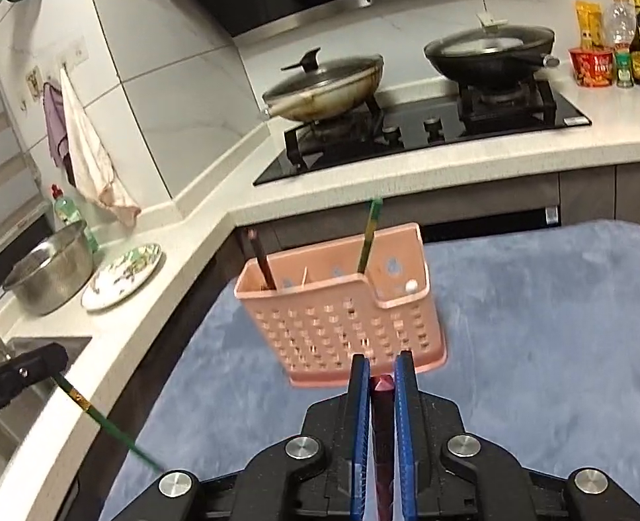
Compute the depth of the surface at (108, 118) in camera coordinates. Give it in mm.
823 millimetres
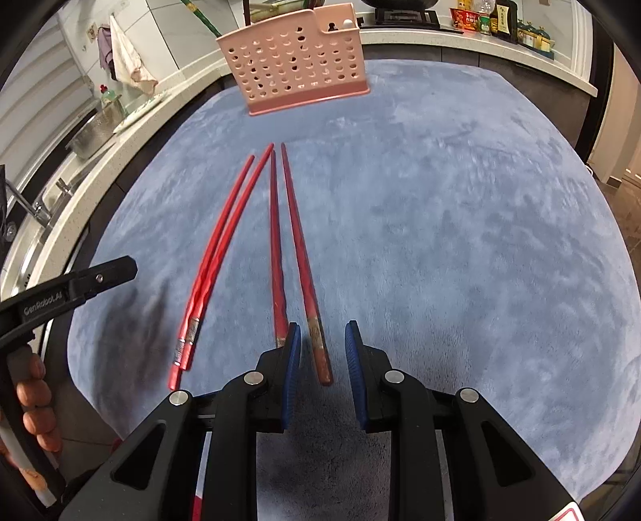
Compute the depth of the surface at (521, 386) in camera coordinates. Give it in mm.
96 millimetres
